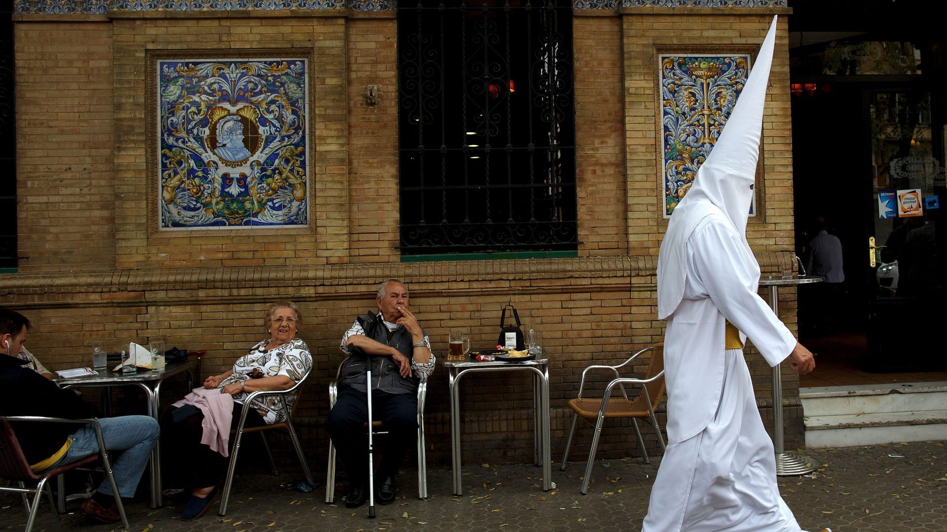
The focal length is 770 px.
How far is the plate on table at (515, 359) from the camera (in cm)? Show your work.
Endpoints: (495, 359), (534, 355)
True size ≈ 28.6 cm
Size in pixels = √((534 - 495)² + (359 - 355)²) = 39 px
Depth = focal length · true size / size in pixels = 770 · 28.6 / 39 = 564.7 cm
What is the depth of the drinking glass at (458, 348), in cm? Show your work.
Endpoints: (458, 331), (458, 361)
True size ≈ 22.3 cm
Size in pixels = 361 - 331 = 30 px
Depth = focal length · true size / size in pixels = 770 · 22.3 / 30 = 572.4 cm
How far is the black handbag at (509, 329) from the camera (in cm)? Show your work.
Endpoints: (509, 302), (504, 346)
True size ≈ 34.1 cm
Size in pixels = √((509 - 504)² + (346 - 302)²) = 44 px
Depth = focal length · true size / size in pixels = 770 · 34.1 / 44 = 596.8 cm
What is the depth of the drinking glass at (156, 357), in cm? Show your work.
Endpoints: (157, 340), (159, 370)
True size ≈ 21.8 cm
Size in pixels = √((159 - 157)² + (370 - 340)²) = 30 px
Depth = focal length · true size / size in pixels = 770 · 21.8 / 30 = 559.5 cm
